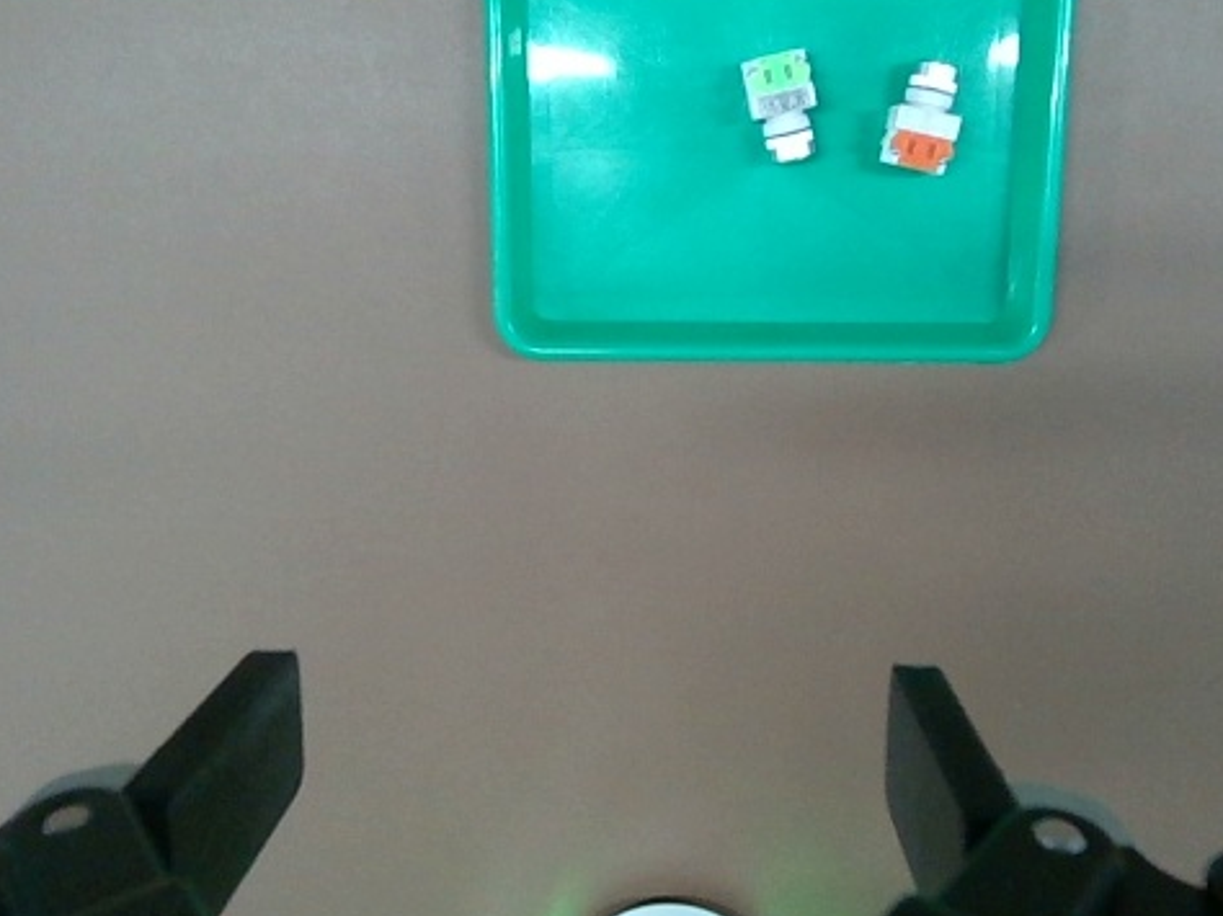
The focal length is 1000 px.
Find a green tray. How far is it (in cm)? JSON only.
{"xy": [654, 236], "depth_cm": 62.3}
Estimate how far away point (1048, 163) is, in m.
0.588
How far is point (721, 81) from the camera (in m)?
0.604
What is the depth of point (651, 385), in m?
0.641
